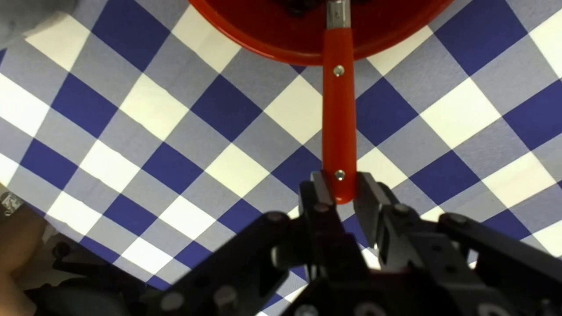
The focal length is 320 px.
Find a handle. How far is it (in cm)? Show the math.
Position in the image: (338, 89)
Edges: (339, 28), (339, 203)
Span in the image = 203 - 28 = 175 px
True span ~ 8.8 cm
Distance from the camera = focal length * true span / span in the image = 320 * 8.8 / 175 = 16.1 cm
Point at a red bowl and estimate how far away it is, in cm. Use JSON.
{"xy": [279, 35], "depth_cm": 18.2}
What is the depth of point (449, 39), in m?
0.214
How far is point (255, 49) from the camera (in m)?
0.174
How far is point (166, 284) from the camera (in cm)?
38.2
